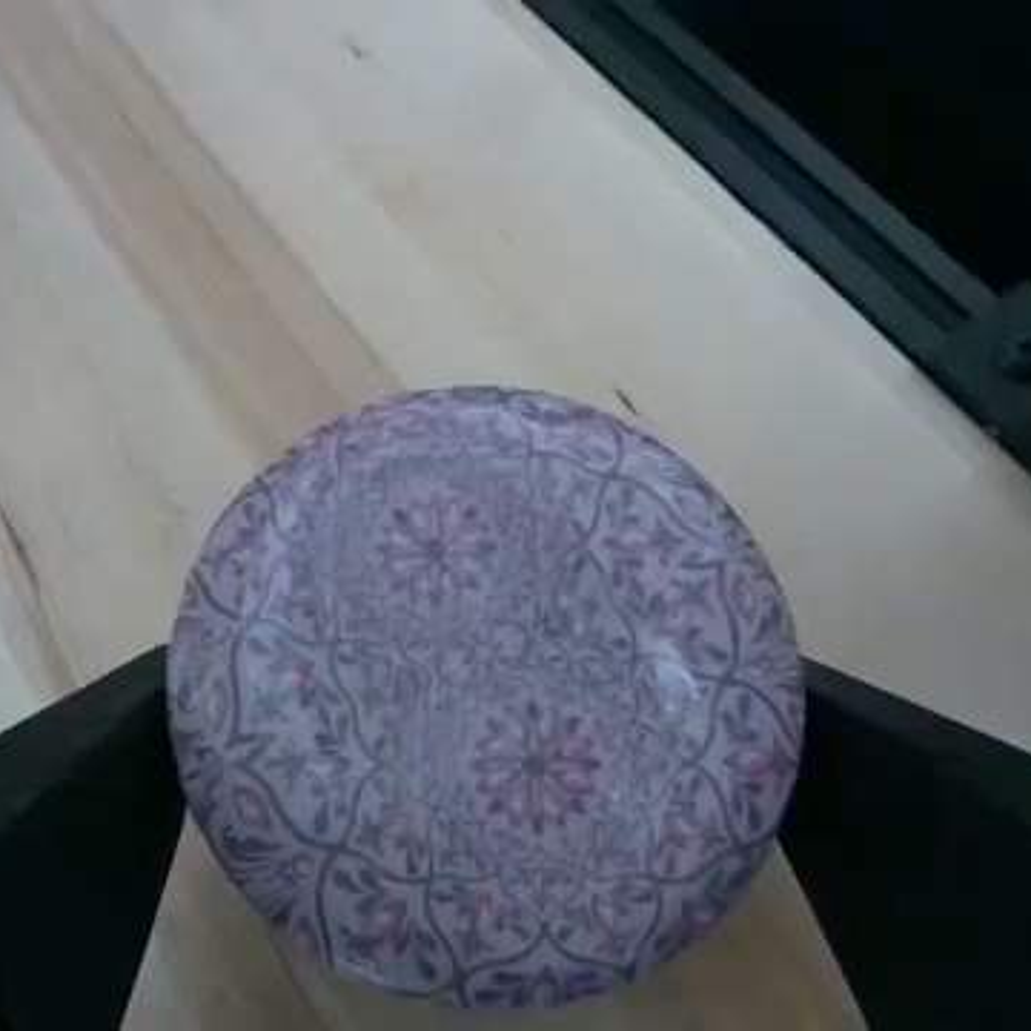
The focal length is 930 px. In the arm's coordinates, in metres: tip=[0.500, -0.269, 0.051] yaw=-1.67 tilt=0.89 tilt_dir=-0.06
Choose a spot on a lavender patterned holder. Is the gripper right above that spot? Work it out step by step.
Lavender patterned holder: at (488, 688)
Where the gripper would land: (477, 686)
Gap right in the image ~ 0.000 m
Gap up in the image ~ -0.010 m
Image right, in the arm's axes = (cos(yaw), sin(yaw)) = (cos(-1.67), sin(-1.67)) = (-0.099, -0.995)
Image up, in the arm's axes = (-sin(yaw), cos(yaw)) = (0.995, -0.099)
Move = gap right * image right + gap up * image up = 0.000 * (-0.099, -0.995) + (-0.010) * (0.995, -0.099) = (-0.010, 0.001) m
New position = tip + move = (0.500, -0.269) + (-0.010, 0.001) = (0.490, -0.268) m
Distance to move = sqrt((-0.010)**2 + 0.001**2) = 0.010 m
Lined up (within 0.02 m)? 0.010 < 0.02, so yes
